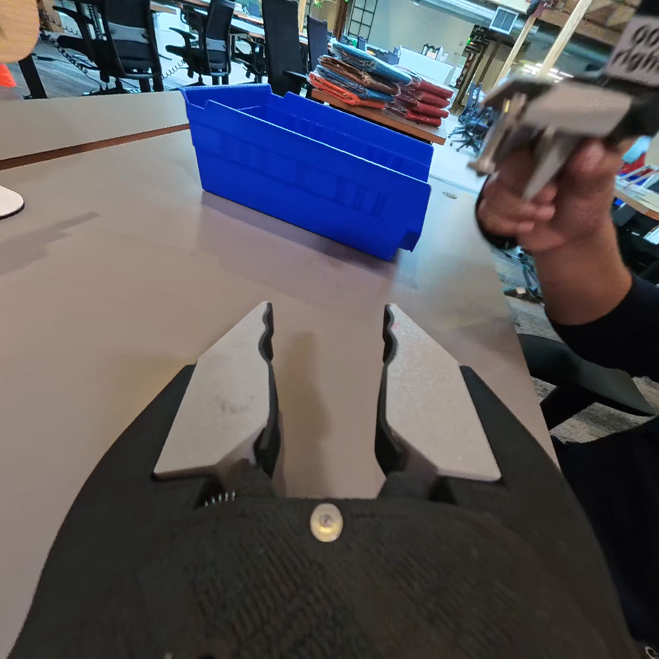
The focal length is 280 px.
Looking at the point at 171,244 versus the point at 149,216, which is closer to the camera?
the point at 171,244

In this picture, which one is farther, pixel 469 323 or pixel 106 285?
pixel 469 323

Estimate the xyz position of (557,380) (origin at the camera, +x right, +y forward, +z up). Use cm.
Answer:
(32.1, 39.0, -7.2)

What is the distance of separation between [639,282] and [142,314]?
1.571ft

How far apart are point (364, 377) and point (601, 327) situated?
29.3cm

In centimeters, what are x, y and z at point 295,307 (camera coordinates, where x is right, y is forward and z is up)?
(-3.2, 25.9, 2.1)

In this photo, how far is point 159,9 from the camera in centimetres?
222.1

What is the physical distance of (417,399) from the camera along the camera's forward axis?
0.260 ft

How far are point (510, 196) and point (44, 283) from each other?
1.204ft

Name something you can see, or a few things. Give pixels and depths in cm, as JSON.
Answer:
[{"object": "blue bin", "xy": [310, 171], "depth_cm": 30.3}]

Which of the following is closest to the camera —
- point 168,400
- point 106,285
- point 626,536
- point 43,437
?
point 168,400

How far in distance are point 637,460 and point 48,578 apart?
16.18 inches

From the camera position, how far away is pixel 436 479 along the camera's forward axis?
6.2 centimetres

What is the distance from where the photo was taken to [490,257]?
450 mm

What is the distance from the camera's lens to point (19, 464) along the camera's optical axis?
0.14 metres

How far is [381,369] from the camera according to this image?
9.20 inches

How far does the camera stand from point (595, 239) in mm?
252

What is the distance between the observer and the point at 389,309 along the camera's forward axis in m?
0.12
